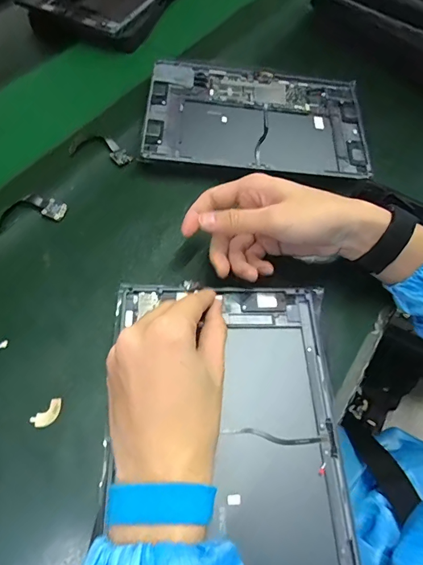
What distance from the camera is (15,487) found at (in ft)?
0.930

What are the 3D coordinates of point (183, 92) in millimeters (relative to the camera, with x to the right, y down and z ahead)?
(-34, -229, 485)

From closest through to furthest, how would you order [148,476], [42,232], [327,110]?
[148,476]
[42,232]
[327,110]

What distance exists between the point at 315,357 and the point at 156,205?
8.84 inches

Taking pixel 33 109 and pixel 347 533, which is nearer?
pixel 347 533

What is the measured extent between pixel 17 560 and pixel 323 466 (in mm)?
218

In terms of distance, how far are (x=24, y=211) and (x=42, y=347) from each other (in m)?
0.142

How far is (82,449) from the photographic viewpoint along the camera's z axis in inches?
11.76

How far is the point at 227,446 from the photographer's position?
0.299m

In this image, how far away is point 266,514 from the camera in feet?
0.922

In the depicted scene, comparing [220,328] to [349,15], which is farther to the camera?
[349,15]

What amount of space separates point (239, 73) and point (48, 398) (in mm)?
437

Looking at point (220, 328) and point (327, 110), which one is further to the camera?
point (327, 110)

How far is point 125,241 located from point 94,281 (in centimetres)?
5.2

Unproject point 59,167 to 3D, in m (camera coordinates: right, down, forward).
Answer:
(-0.166, -0.125, 0.437)

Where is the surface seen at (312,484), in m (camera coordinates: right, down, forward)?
(0.073, 0.147, 0.292)

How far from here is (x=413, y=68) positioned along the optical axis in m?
0.557

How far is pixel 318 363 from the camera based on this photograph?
0.332m

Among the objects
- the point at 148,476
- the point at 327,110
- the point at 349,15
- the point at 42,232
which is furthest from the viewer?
the point at 349,15

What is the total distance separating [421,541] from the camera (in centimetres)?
27.4

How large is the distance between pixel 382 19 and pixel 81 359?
57.1cm

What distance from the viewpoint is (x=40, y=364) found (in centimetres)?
33.1

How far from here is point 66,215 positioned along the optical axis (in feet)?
1.333
